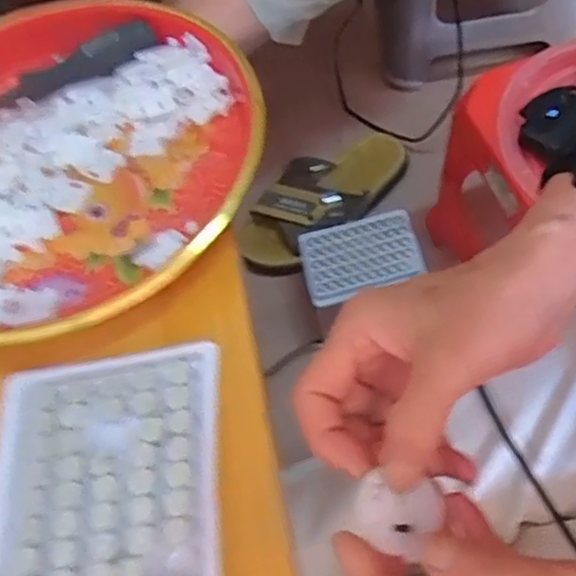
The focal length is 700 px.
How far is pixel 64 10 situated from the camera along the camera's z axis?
451mm

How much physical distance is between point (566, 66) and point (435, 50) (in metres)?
0.342

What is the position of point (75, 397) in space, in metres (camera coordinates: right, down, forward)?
(-0.093, 0.049, 0.349)

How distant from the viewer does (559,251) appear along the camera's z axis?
272 mm

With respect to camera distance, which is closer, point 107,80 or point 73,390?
point 73,390

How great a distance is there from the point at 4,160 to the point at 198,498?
224 mm

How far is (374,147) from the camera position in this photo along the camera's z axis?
0.963 metres

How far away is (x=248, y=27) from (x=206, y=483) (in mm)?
525

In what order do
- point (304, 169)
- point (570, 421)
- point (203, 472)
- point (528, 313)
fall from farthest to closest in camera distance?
point (304, 169)
point (570, 421)
point (203, 472)
point (528, 313)

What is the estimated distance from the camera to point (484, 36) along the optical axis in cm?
95.6

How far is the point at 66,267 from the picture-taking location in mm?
390

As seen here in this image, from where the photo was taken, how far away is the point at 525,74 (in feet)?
2.180

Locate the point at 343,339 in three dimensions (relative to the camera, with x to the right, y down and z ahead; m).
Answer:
(0.024, 0.020, 0.284)

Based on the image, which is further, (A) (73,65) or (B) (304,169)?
(B) (304,169)

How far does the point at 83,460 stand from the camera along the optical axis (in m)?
0.333

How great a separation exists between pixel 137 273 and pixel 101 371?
0.053 m

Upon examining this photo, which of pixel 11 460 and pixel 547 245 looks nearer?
pixel 547 245

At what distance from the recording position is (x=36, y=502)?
1.077ft

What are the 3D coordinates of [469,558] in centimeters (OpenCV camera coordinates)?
(6.3, 9.2, 23.7)

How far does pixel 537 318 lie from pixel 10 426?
239mm

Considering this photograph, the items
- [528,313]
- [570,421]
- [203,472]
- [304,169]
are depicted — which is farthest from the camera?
[304,169]

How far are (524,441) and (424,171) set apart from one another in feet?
2.098

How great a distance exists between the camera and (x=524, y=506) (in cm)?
43.4
